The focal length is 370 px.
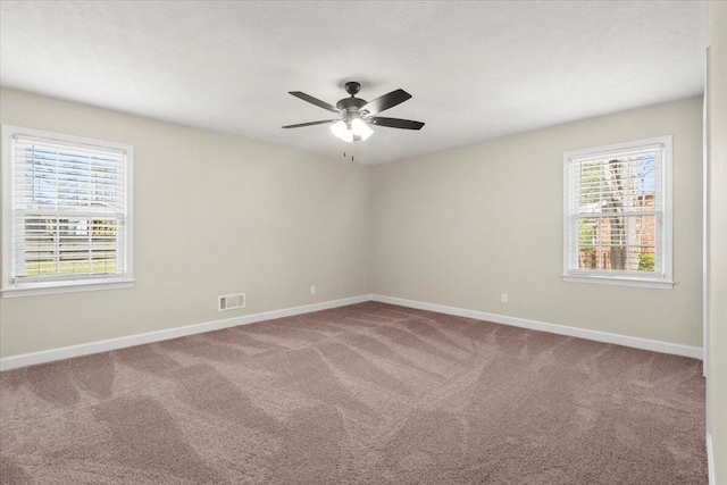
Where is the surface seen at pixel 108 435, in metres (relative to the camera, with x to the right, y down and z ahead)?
(-1.58, 1.19, 2.26)

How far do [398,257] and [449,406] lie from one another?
155 inches

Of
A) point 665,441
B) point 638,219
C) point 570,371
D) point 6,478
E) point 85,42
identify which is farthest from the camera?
point 638,219

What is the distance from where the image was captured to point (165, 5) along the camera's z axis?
2.21m

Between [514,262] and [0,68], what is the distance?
5.68m

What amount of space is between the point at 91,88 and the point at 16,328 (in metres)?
2.38

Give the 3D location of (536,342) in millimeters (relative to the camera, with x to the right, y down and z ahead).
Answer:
(2006, 1157, 4227)

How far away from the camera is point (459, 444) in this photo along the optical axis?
217 cm

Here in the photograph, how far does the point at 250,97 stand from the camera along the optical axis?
3.65 meters

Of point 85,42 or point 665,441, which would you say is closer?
point 665,441

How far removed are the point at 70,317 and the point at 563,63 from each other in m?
5.17

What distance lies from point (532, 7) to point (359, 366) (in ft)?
10.2

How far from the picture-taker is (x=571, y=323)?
4480mm

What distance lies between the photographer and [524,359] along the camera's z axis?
3.67 metres

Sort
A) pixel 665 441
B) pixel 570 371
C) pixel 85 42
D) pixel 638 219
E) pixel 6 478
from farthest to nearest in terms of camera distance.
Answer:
pixel 638 219 → pixel 570 371 → pixel 85 42 → pixel 665 441 → pixel 6 478

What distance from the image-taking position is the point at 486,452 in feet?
6.86

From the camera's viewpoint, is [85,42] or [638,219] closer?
[85,42]

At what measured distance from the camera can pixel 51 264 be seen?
3660 mm

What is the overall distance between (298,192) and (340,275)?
1.64 m

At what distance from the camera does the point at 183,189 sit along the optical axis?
453 cm

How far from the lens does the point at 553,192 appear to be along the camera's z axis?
4609 mm

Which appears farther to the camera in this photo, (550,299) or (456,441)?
(550,299)

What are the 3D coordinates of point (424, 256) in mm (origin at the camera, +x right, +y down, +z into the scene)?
(1013, 227, 6082)
